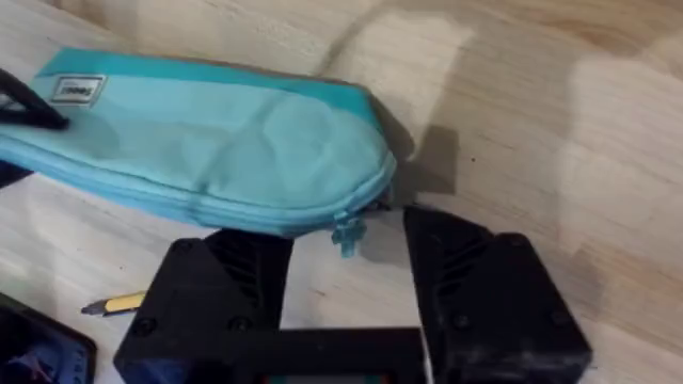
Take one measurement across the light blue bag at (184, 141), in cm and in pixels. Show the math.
True size ≈ 17.5 cm
Endpoints: (69, 125), (392, 172)
Size in the image = √((392 − 69)² + (172 − 125)²) = 326 px
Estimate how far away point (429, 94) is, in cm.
21.9
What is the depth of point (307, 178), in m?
0.171
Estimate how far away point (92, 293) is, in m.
0.347
